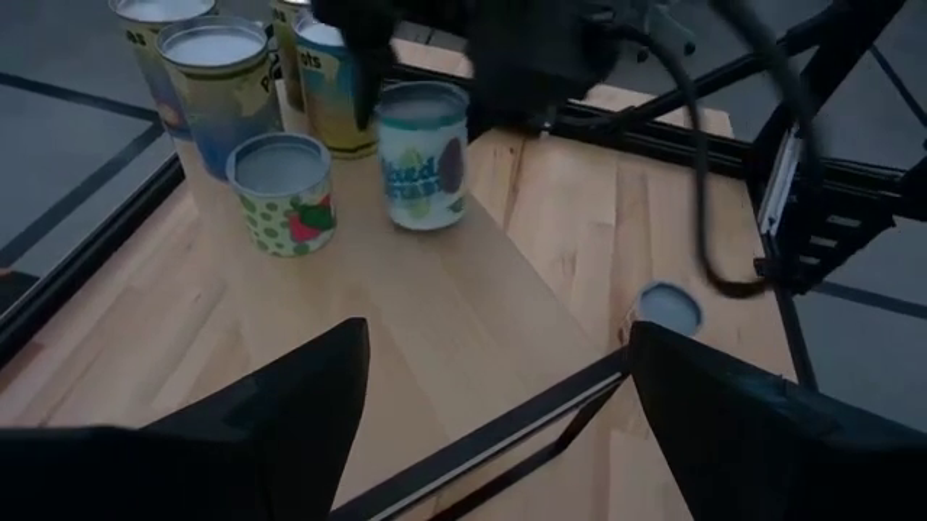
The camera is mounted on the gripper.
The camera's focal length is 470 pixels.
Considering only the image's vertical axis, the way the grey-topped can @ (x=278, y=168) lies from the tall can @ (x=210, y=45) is down.
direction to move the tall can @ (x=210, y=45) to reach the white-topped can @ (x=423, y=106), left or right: right
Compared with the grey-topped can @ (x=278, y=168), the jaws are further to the right in the image.
